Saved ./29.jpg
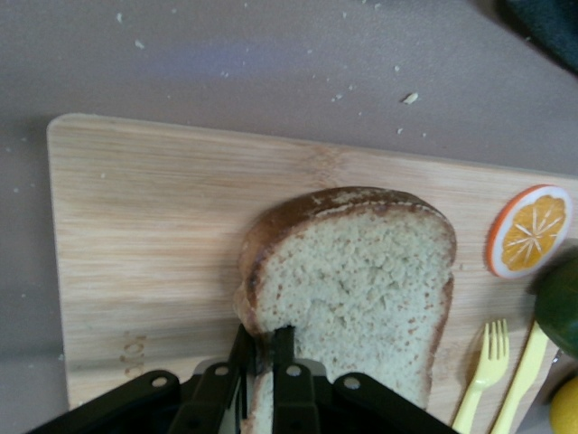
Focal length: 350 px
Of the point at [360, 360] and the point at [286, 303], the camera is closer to the point at [286, 303].
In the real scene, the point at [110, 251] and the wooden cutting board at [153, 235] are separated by 1.7 centimeters, point to point.
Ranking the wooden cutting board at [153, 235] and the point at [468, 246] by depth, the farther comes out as the point at [468, 246].
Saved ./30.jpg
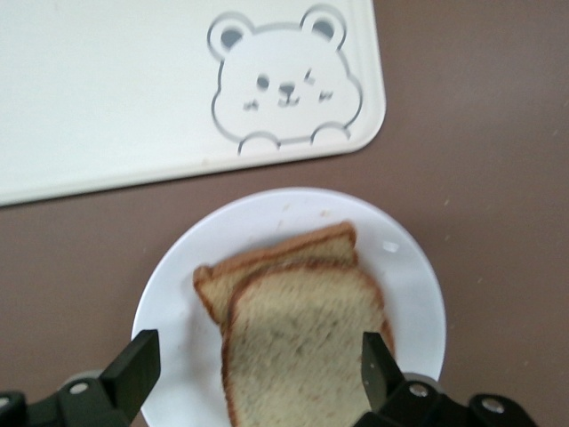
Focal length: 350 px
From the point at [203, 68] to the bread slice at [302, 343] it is 20.3 centimeters.
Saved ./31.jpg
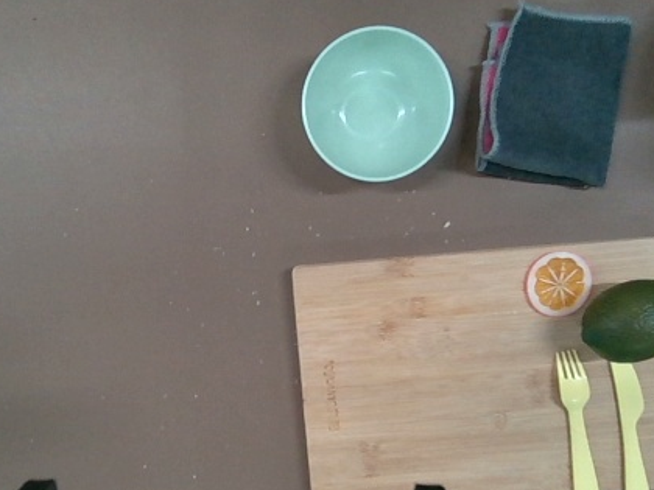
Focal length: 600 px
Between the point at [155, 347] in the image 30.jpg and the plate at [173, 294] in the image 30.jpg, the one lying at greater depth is the plate at [173, 294] in the image 30.jpg.
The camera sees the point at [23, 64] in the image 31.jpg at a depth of 52.6 centimeters.
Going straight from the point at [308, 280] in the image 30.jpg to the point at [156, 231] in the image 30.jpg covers 12.0 centimeters.
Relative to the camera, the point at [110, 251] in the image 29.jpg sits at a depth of 13.1 centimeters.
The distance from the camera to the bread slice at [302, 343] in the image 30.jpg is 21.0 centimeters.
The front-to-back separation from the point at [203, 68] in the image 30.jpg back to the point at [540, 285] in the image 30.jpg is 5.7 centimeters.
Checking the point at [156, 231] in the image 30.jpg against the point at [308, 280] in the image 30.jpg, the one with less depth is the point at [308, 280] in the image 30.jpg.
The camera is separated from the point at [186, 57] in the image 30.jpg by 24.9 centimeters.
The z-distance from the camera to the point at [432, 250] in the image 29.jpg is 15.6 centimeters.
